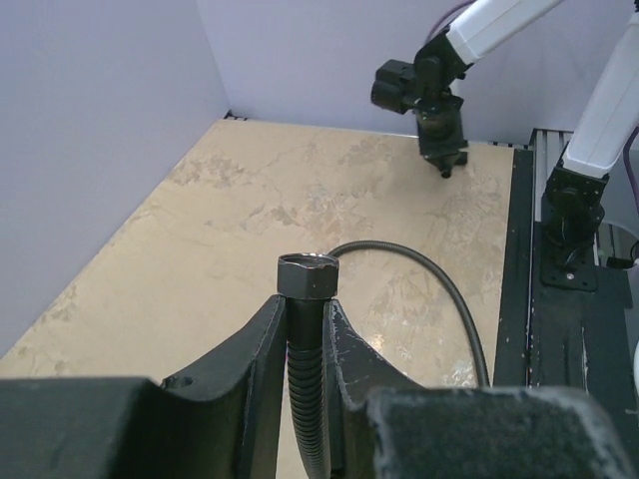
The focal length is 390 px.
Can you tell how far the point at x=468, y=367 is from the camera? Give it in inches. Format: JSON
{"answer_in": 19.7}
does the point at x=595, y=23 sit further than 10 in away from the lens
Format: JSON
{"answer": true}
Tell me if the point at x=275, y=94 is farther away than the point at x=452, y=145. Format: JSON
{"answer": true}
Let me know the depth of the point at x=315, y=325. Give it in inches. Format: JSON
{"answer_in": 5.3}
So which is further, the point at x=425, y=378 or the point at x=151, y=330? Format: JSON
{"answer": "point at x=151, y=330"}
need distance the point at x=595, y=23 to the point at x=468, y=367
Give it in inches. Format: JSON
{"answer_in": 23.4}
